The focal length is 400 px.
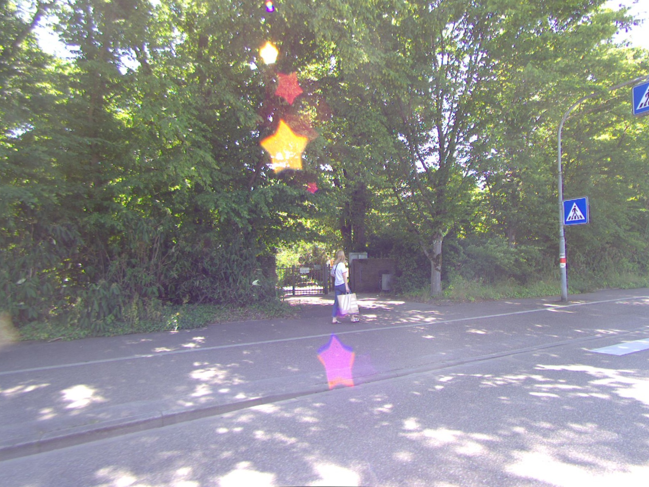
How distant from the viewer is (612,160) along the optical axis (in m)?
17.7

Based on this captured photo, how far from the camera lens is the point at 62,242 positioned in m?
9.21

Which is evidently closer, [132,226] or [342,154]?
[132,226]

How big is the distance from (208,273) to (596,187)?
17917 mm

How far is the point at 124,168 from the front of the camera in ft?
32.8

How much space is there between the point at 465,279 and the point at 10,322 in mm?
12341

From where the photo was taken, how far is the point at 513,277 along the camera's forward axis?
15.1 m

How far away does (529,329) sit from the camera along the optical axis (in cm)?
825

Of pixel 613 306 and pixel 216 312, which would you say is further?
pixel 613 306

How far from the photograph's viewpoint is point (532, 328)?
27.5ft

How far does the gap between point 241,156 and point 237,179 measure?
641 millimetres

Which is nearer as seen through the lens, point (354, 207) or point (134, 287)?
point (134, 287)

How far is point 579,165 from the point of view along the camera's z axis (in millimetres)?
17965

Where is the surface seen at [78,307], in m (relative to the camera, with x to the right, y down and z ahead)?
(-4.64, 1.15, 7.57)

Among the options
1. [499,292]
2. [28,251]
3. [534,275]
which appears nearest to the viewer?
[28,251]

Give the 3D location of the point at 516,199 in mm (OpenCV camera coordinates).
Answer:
(7417, -1626, 15428)

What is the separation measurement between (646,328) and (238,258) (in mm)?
9218

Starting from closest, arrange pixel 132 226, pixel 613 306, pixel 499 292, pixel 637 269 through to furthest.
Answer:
pixel 132 226 < pixel 613 306 < pixel 499 292 < pixel 637 269

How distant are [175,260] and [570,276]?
15.2m

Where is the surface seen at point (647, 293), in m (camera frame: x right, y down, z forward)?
(11.11, 1.65, 13.67)

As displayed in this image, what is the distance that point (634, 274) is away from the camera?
60.2ft

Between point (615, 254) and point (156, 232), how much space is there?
68.2 feet

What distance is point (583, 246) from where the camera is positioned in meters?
18.1
